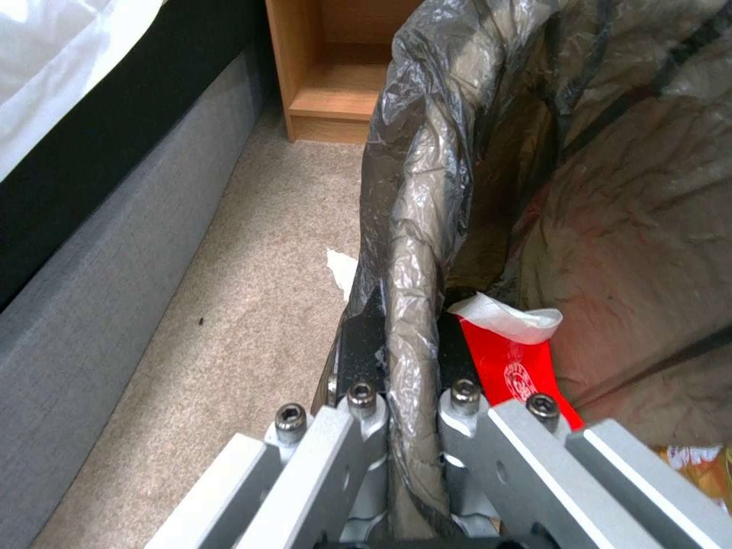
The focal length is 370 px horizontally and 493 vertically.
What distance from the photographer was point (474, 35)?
0.398ft

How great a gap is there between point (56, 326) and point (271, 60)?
678mm

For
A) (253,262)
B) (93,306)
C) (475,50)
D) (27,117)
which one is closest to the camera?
(475,50)

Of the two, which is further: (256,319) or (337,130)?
(337,130)

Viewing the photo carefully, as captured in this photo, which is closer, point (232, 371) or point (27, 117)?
point (27, 117)

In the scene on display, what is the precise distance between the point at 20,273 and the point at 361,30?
2.773 feet

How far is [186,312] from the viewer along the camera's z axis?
618 mm

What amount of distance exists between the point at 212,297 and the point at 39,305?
24.6cm

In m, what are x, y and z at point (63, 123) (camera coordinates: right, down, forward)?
(-0.327, -0.124, 0.401)

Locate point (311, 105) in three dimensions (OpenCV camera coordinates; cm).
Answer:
(-12.3, -29.5, 85.7)

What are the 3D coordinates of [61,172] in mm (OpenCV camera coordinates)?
(-336, -86, 409)

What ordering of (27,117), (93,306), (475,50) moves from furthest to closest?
(93,306), (27,117), (475,50)

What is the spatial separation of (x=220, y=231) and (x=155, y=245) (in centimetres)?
14.8

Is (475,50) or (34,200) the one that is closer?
(475,50)

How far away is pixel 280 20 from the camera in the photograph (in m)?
0.768

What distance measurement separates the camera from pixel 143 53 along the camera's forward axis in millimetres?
495

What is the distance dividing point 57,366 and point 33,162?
0.178m

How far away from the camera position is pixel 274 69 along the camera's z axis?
944mm

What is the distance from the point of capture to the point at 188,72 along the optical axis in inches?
23.56

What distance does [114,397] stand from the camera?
20.72 inches

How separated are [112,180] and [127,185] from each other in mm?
34

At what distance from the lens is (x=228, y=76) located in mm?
731

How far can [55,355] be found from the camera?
0.430 meters
